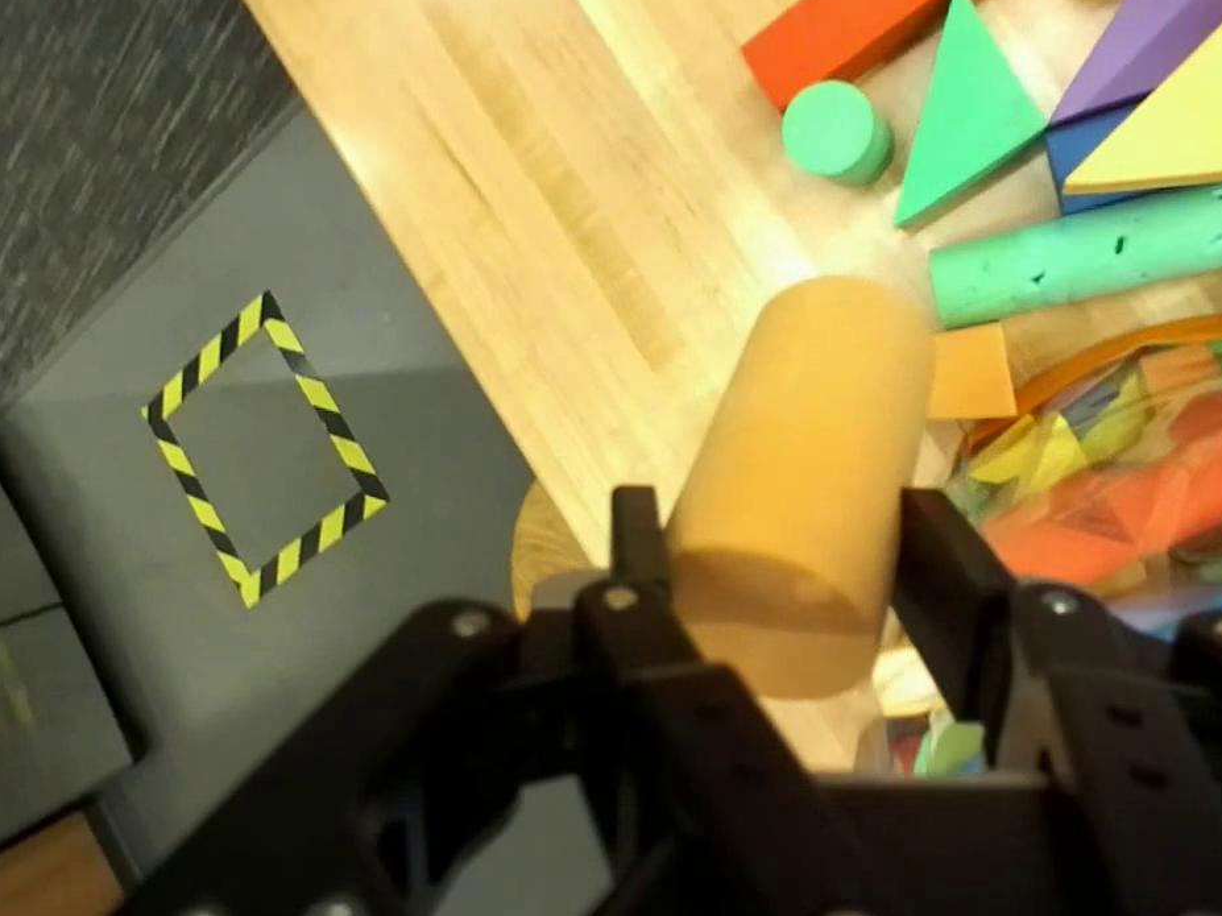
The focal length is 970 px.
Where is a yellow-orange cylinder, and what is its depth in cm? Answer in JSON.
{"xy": [820, 418], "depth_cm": 16.1}
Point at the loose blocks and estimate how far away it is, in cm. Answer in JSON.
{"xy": [1217, 124], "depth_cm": 35.5}
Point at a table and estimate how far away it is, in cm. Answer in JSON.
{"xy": [558, 222], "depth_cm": 55.1}
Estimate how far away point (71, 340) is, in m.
2.25
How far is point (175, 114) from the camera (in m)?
2.02
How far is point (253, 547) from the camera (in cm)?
212.3
